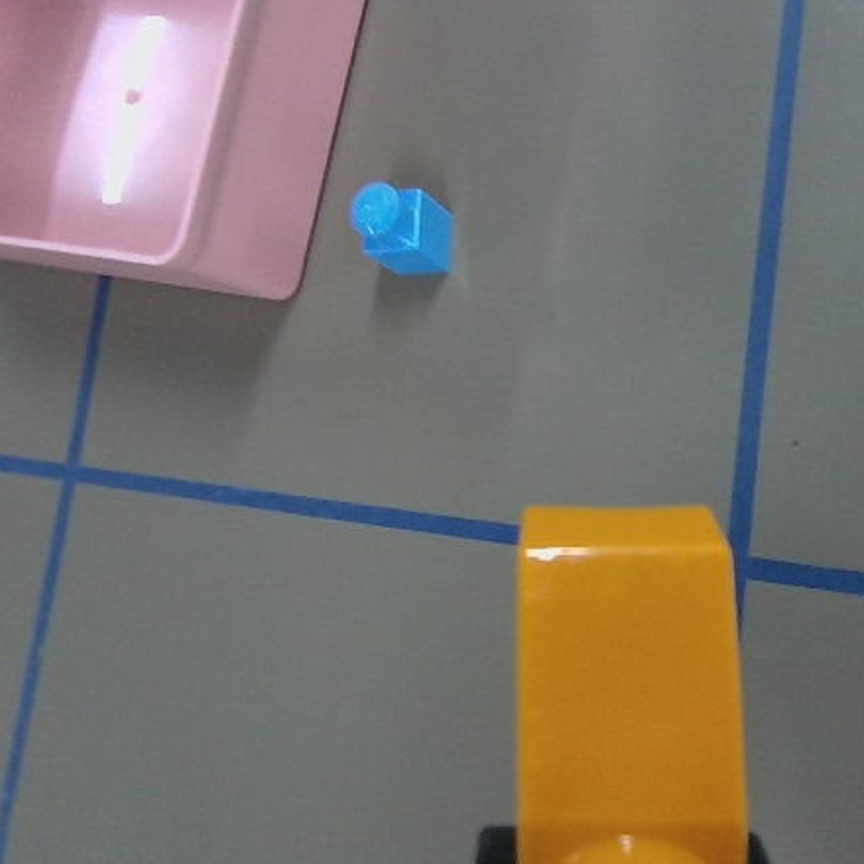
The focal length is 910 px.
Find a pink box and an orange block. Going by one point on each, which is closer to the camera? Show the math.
Pink box: pixel (130, 81), depth ≈ 57.3 cm
Orange block: pixel (628, 658), depth ≈ 13.1 cm
Compare the depths: 13.1 < 57.3
Closer: orange block
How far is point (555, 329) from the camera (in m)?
0.453
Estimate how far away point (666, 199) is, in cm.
44.5
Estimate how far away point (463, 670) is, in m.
0.439
